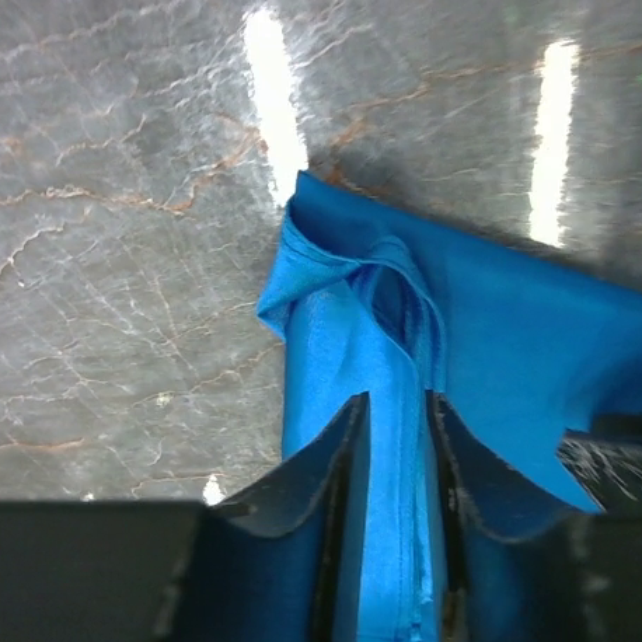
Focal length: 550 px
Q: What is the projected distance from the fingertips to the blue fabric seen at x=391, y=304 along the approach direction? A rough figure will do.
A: about 4 centimeters
